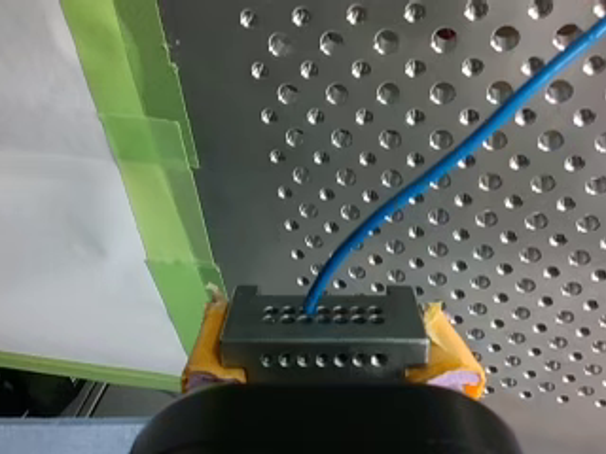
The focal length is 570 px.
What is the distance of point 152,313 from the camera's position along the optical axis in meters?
0.362

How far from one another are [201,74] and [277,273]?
116mm

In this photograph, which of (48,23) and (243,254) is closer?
(48,23)

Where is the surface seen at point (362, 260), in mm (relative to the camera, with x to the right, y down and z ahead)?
(30, 17, 285)

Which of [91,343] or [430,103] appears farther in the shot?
[91,343]

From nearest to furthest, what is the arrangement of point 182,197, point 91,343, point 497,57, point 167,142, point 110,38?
point 497,57 → point 110,38 → point 167,142 → point 182,197 → point 91,343

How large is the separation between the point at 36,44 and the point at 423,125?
0.166m

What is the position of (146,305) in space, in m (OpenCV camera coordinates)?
(-0.098, 0.049, 0.358)

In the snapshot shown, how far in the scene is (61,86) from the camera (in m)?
0.259

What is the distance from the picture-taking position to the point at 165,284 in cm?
33.8

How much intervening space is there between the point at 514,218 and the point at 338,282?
0.099 metres

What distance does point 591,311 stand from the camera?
271mm

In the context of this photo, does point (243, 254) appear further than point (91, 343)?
No

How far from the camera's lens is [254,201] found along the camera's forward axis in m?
0.276

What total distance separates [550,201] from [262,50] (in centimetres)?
13.2

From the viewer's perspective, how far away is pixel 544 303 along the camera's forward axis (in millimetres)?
277

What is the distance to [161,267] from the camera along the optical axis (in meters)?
0.328

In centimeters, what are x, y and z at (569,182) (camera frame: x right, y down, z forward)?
(10.7, -1.8, 22.8)

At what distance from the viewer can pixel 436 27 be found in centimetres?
20.0

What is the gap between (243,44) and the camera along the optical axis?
222mm

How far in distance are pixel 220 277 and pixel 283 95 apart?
125 millimetres

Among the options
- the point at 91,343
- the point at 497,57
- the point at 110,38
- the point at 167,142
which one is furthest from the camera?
the point at 91,343

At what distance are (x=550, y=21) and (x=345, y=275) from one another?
15.3 centimetres
